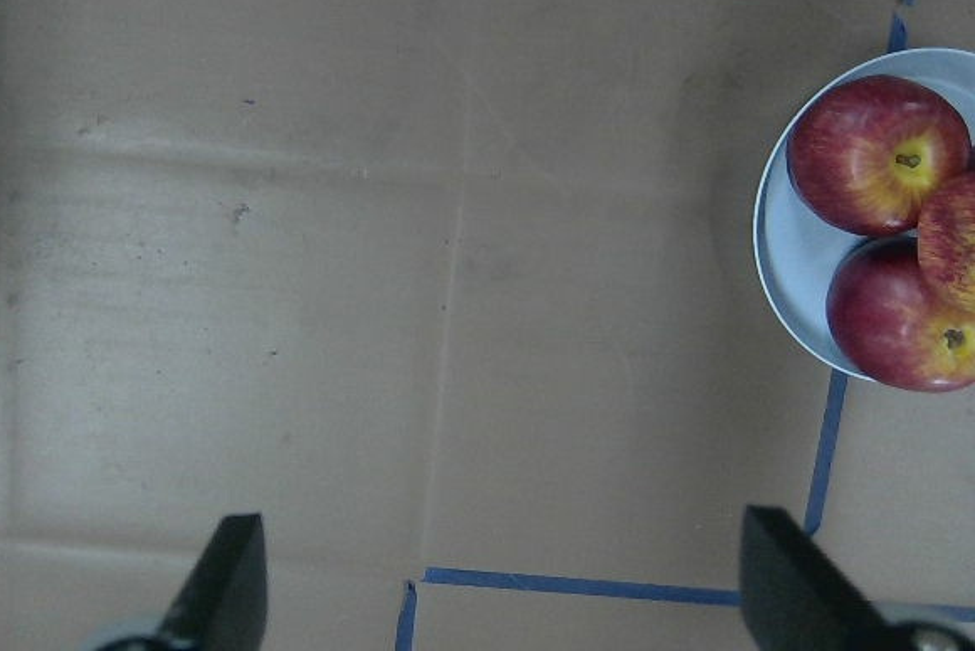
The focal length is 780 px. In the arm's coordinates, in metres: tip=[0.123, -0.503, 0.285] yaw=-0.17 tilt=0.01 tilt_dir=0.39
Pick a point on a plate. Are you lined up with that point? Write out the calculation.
Plate: pixel (801, 251)
Going straight down, the gripper lands at: (458, 306)
Error right in the picture ~ 0.195 m
Error up in the picture ~ 0.027 m
Picture right, in the arm's axes = (cos(yaw), sin(yaw)) = (cos(-0.17), sin(-0.17)) = (0.986, -0.169)
Picture up, in the arm's axes = (-sin(yaw), cos(yaw)) = (0.169, 0.986)
Move = error right * picture right + error up * picture up = 0.195 * (0.986, -0.169) + 0.027 * (0.169, 0.986) = (0.197, -0.006) m
New position = tip + move = (0.123, -0.503) + (0.197, -0.006) = (0.320, -0.509) m
Length of the move = sqrt(0.197**2 + (-0.006)**2) = 0.197 m
Lined up (within 0.02 m)? 0.197 >= 0.02, so no
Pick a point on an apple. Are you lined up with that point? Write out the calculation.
Apple: pixel (880, 138)
Going straight down, the gripper lands at: (458, 306)
Error right in the picture ~ 0.199 m
Error up in the picture ~ 0.088 m
Picture right, in the arm's axes = (cos(yaw), sin(yaw)) = (cos(-0.17), sin(-0.17)) = (0.986, -0.169)
Picture up, in the arm's axes = (-sin(yaw), cos(yaw)) = (0.169, 0.986)
Move = error right * picture right + error up * picture up = 0.199 * (0.986, -0.169) + 0.088 * (0.169, 0.986) = (0.211, 0.053) m
New position = tip + move = (0.123, -0.503) + (0.211, 0.053) = (0.334, -0.450) m
Length of the move = sqrt(0.211**2 + 0.053**2) = 0.218 m
Lined up (within 0.02 m)? 0.218 >= 0.02, so no
